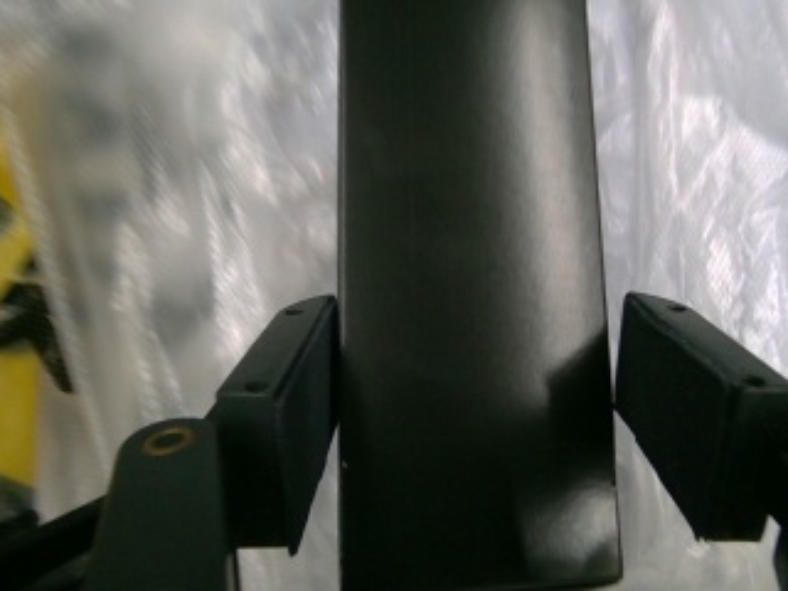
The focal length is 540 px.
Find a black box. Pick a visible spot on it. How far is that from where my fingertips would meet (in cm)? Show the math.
Where the fingertips would meet: pixel (477, 326), depth ≈ 11.2 cm
Black box: pixel (469, 306), depth ≈ 9.0 cm
Forward = object depth − fingertip depth = 9.0 − 11.2 = -2.2 cm
Right of the fingertips ≈ -0.3 cm
Down from the fingertips ≈ -0.5 cm
Distance = √(forward² + right² + down²) = √((-2.2)² + (-0.3)² + (-0.5)²) = 2.3 cm
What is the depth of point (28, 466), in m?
0.107
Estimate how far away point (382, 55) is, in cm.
9.7
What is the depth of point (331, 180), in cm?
14.8
